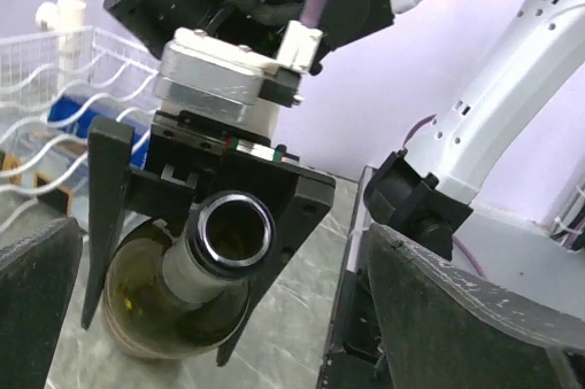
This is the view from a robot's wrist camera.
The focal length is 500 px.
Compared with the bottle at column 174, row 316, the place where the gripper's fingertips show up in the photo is higher.
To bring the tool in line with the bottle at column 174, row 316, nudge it left.
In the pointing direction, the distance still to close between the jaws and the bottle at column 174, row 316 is 16mm.
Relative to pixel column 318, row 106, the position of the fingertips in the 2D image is lower.
